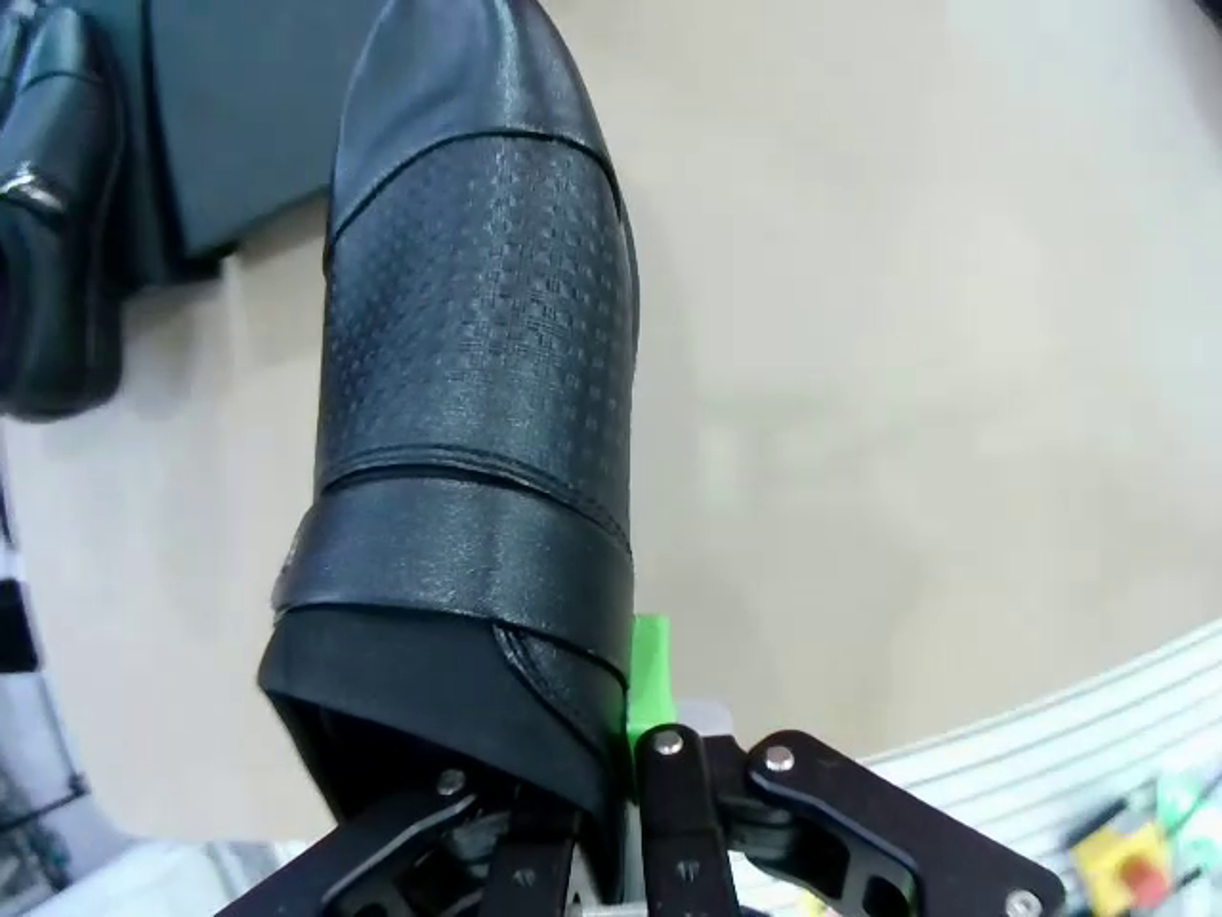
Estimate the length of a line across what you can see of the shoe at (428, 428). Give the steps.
True span ≈ 5.8 cm
Edge pixels: (318, 426), (630, 433)
Apparent span = sqrt((630 - 318)^2 + (433 - 426)^2) = 312 px
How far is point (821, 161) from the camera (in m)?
0.35
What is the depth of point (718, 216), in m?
0.35
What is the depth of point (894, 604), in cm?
34.6
